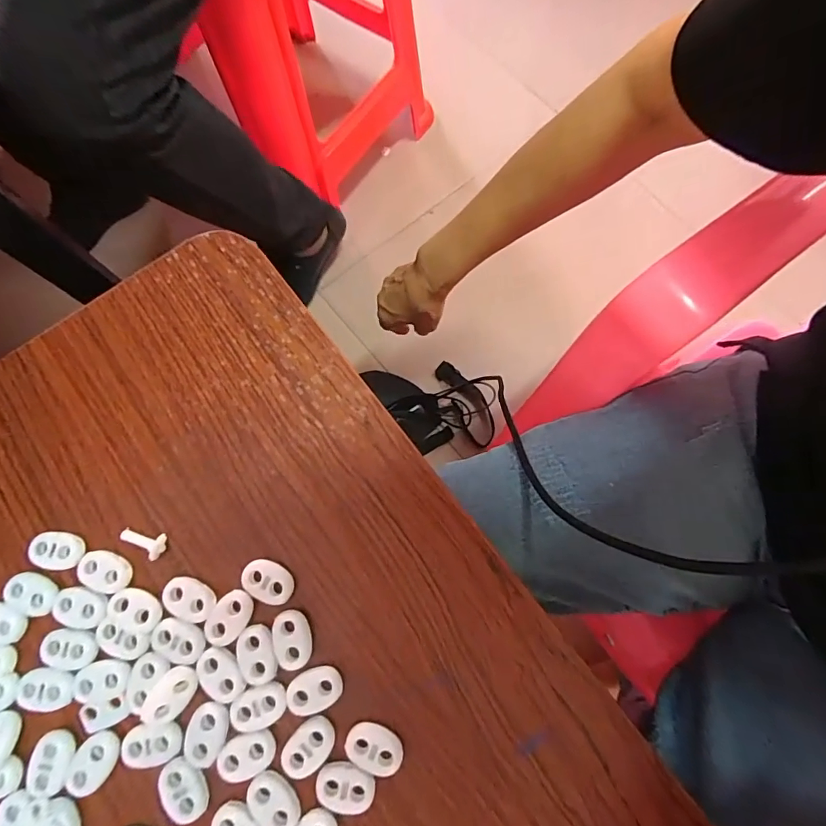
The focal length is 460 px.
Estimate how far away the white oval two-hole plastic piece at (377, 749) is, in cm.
18.0
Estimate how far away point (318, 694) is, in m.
0.183
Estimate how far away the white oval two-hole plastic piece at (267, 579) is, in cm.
19.6
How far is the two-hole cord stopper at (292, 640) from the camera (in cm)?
18.9
